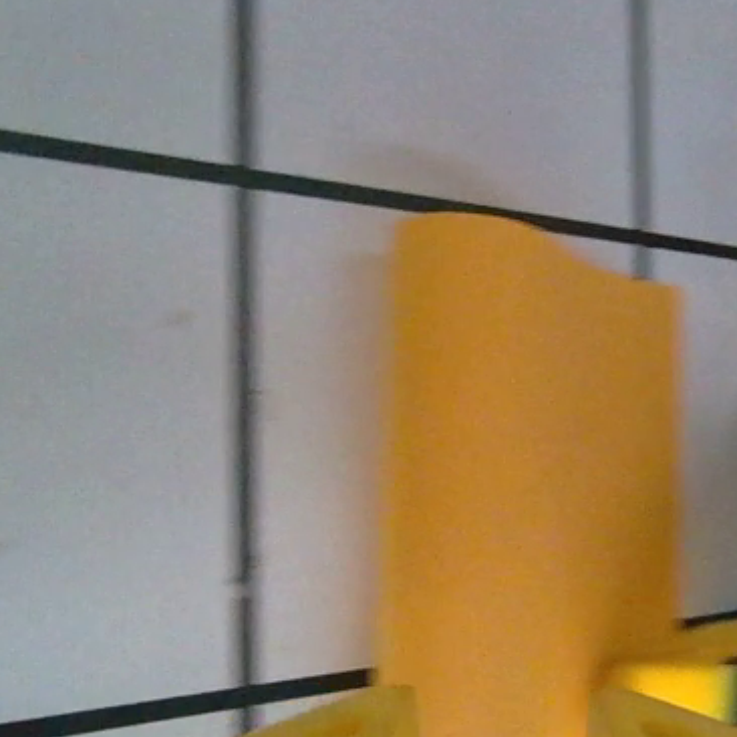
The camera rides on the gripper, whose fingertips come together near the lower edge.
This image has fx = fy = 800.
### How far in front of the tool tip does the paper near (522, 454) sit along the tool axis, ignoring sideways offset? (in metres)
Close to 0.094 m.

